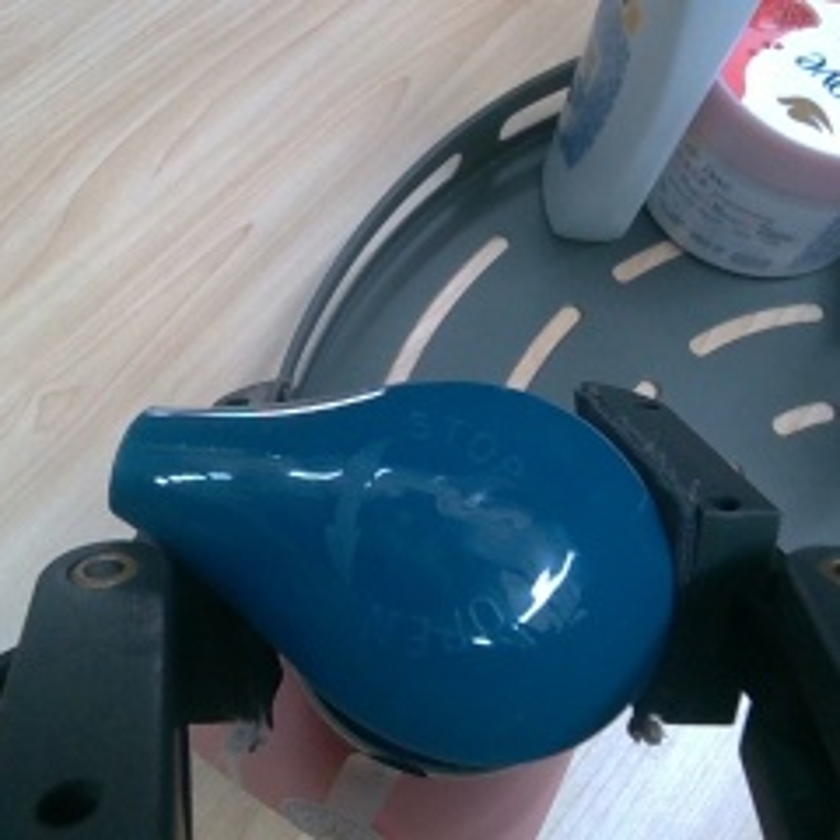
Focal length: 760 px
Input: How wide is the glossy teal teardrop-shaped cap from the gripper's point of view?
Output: 4.7cm
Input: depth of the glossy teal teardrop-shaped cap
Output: 7.4cm
